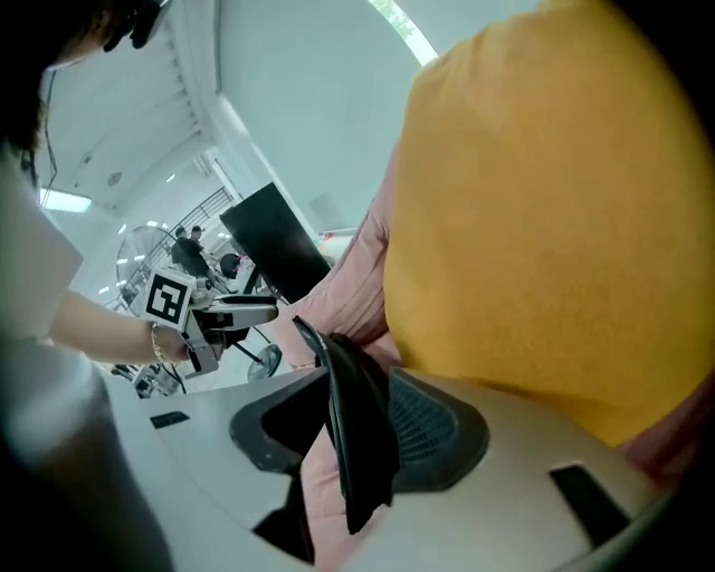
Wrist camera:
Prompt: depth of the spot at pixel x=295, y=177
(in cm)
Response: 122.6 cm

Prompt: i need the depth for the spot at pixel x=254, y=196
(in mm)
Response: 856 mm

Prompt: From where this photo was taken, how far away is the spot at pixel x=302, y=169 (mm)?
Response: 1072 mm

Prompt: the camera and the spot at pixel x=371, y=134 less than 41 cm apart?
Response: No

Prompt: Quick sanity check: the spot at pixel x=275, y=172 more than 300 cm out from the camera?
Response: No

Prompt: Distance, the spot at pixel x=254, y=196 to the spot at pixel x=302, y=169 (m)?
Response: 0.442 m

